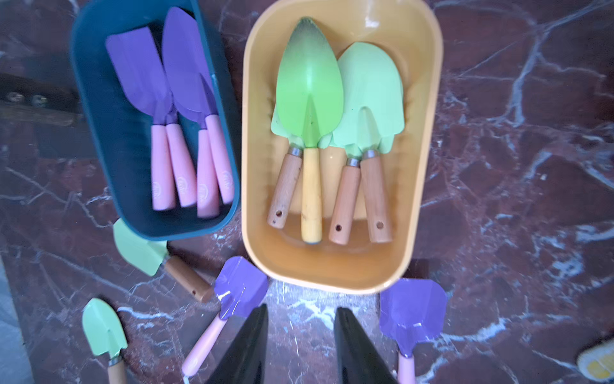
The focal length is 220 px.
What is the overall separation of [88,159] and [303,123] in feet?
1.151

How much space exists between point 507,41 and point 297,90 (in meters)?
0.206

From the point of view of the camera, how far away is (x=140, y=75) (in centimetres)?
25.8

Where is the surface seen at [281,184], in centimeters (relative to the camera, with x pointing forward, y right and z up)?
(24.5, -2.1, 0.9)

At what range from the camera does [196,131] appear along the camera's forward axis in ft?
0.933

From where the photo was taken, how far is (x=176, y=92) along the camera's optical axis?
0.845ft

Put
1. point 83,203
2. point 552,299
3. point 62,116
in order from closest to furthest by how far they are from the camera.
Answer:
point 552,299, point 62,116, point 83,203

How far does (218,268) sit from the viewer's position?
0.319 m

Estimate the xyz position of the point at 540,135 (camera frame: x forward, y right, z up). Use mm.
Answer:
(214, 239, 54)

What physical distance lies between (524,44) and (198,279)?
0.440 m

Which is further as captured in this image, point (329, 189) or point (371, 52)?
point (329, 189)

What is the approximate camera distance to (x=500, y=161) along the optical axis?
0.736 ft

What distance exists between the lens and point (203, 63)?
258mm

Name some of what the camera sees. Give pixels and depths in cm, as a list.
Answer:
- bright green trowel (310,92): 22.4 cm

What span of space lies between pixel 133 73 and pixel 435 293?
42.2 cm

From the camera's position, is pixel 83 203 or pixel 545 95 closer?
pixel 545 95

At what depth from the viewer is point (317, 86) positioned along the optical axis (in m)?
0.222

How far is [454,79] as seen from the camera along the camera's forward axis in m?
0.221
